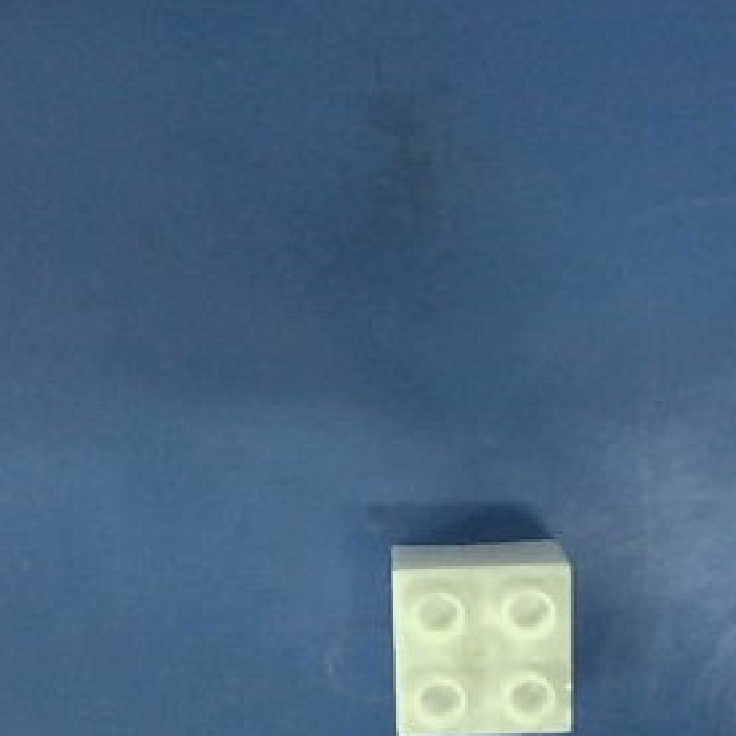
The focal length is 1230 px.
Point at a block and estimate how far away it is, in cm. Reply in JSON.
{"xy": [479, 609], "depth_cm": 22.5}
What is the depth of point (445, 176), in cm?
23.3
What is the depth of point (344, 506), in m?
0.24
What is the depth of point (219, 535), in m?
0.24
